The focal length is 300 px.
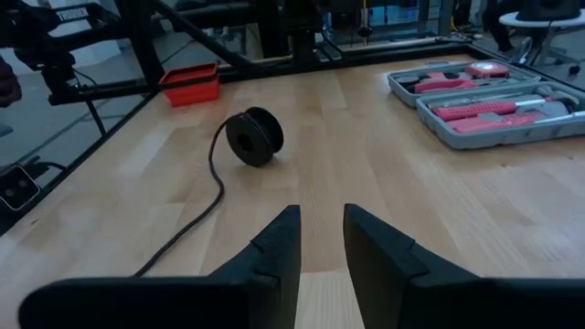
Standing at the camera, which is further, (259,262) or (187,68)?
(187,68)

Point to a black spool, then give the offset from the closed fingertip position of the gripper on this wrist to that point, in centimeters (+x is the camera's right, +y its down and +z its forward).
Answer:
(254,137), offset (-5.9, -5.3, 24.4)

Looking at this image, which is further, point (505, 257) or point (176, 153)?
point (176, 153)

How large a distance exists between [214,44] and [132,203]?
465mm

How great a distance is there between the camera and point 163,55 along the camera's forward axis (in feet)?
2.35

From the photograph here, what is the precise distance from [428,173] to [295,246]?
0.29m

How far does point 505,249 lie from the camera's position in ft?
0.77

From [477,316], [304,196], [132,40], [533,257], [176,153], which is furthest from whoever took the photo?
[132,40]

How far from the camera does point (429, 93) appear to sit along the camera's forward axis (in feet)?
1.46

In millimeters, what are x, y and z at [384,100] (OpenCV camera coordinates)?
(154, -113, 510)

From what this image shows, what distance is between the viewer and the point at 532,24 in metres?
1.48

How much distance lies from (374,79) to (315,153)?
0.972 ft

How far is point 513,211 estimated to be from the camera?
0.877 ft

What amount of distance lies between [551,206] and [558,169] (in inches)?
2.61

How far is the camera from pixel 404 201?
0.30 m

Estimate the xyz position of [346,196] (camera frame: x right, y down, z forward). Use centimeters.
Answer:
(5.5, 3.2, 31.2)

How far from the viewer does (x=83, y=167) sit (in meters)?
0.44

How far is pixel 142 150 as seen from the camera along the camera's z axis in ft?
1.53
